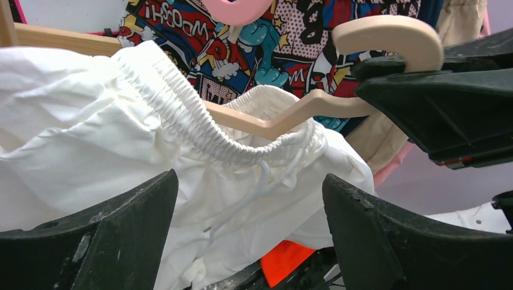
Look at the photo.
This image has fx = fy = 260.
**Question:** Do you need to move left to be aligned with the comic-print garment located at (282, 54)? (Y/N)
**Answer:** N

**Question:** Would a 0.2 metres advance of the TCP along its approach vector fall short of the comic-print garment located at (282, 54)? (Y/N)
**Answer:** Y

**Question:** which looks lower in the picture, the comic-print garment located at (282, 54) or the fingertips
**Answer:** the fingertips

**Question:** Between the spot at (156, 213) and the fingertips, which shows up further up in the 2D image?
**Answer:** the fingertips

